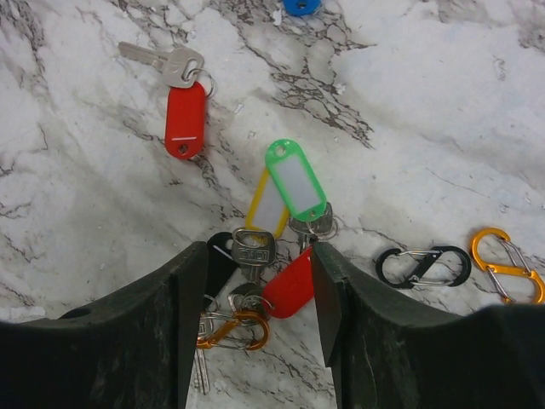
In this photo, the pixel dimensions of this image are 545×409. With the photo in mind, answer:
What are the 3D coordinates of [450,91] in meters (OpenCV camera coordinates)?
(0.099, -0.064, 0.186)

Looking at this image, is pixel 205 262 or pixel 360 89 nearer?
pixel 205 262

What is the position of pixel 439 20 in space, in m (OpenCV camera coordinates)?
(0.093, -0.104, 0.186)

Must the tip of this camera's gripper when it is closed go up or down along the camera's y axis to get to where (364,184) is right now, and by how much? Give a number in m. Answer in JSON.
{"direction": "up", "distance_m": 0.030}

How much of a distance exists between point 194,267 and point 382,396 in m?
0.076

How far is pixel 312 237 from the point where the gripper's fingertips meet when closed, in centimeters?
5.0

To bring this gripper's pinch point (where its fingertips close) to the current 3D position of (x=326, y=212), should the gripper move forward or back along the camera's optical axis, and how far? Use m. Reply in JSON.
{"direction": "forward", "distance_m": 0.039}

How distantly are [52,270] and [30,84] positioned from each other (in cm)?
11.4

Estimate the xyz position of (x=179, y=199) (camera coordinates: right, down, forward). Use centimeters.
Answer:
(-5.6, -0.4, 19.6)

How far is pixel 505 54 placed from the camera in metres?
0.184

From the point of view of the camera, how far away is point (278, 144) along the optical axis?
0.186m

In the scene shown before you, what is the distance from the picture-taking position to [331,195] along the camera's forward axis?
190 millimetres

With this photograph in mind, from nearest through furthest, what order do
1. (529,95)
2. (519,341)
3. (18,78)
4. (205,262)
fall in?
1. (519,341)
2. (205,262)
3. (529,95)
4. (18,78)

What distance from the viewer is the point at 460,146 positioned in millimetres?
185

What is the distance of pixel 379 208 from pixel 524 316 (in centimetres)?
15.8

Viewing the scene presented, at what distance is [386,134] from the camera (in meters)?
0.188

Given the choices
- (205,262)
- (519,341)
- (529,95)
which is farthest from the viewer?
(529,95)

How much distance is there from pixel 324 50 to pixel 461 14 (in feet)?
0.256

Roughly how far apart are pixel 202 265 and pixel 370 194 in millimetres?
103

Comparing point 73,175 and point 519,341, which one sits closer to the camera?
point 519,341

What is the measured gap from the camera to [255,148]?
19.3 cm

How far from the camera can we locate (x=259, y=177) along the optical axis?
0.633 feet

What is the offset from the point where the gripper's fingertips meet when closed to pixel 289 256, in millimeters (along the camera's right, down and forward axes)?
(16, 11, 43)

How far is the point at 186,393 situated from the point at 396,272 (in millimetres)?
127

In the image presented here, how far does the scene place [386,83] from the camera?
18.8 cm

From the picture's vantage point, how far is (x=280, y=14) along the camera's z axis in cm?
19.2
